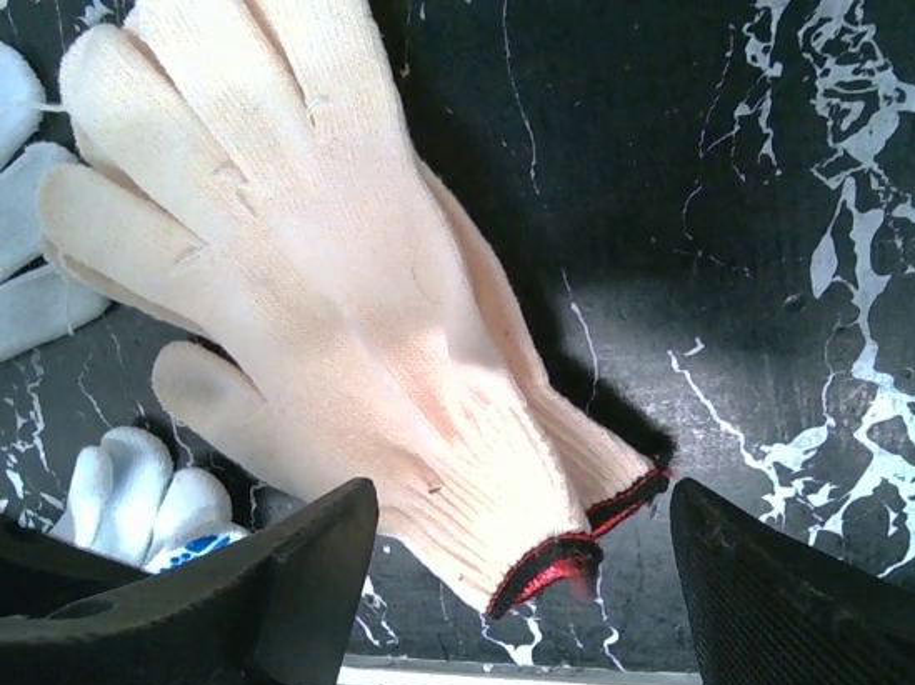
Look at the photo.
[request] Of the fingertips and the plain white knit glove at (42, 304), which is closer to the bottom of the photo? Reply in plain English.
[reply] The fingertips are closer to the bottom edge than the plain white knit glove at (42, 304).
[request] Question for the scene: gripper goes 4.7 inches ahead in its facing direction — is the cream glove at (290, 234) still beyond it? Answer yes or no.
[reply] no
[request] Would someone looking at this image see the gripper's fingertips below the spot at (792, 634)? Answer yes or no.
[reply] No.
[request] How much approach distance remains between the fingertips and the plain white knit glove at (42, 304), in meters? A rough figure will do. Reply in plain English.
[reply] The approach-axis offset between the TCP and the plain white knit glove at (42, 304) is 0.10 meters.
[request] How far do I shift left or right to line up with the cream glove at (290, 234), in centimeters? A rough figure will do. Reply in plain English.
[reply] Centering the tool tip on the cream glove at (290, 234) calls for a sideways translation of 7 centimeters left.
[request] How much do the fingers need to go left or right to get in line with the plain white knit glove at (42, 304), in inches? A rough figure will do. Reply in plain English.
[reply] With respect to the gripper tips, the lateral displacement of the plain white knit glove at (42, 304) is 7 inches left.
